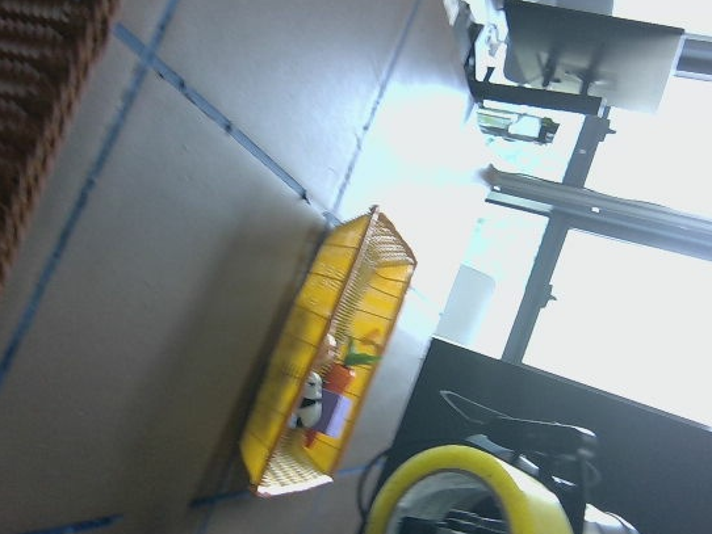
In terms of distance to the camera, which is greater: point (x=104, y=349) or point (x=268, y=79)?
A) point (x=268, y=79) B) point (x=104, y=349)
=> A)
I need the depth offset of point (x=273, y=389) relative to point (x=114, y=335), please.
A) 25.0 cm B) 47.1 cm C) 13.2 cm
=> A)
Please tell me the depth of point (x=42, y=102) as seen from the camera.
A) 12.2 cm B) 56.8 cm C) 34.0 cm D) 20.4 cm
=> C)
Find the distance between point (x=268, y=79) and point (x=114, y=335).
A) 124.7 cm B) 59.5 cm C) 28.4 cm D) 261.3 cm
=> C)
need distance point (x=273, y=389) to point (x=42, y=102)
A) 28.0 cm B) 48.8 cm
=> B)
